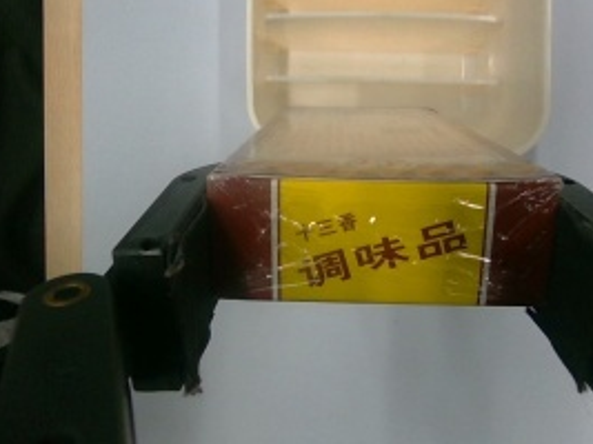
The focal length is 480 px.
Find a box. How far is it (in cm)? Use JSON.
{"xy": [378, 209], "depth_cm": 7.3}
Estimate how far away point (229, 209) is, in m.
0.077
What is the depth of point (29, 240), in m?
0.359
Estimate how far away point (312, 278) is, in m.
0.076
